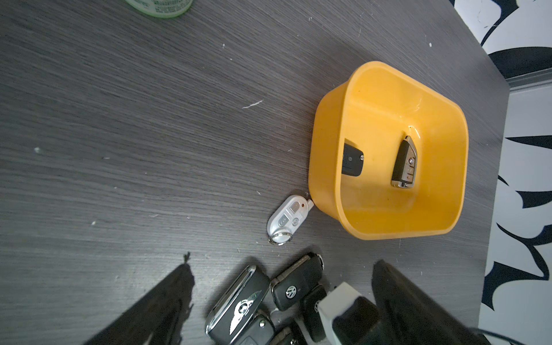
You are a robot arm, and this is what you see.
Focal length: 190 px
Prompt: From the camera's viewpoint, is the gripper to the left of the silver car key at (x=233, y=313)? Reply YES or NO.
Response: NO

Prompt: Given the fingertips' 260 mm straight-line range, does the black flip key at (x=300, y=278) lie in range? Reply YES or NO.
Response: YES

